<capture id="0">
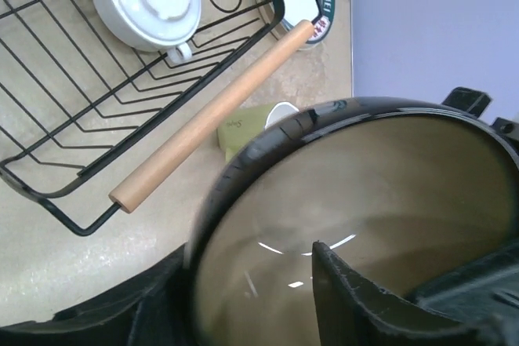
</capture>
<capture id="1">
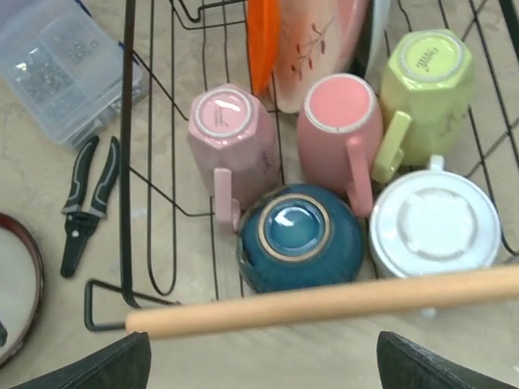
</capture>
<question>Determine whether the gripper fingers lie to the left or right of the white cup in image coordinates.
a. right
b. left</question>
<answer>b.</answer>
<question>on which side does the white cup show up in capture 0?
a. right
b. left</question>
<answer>b.</answer>
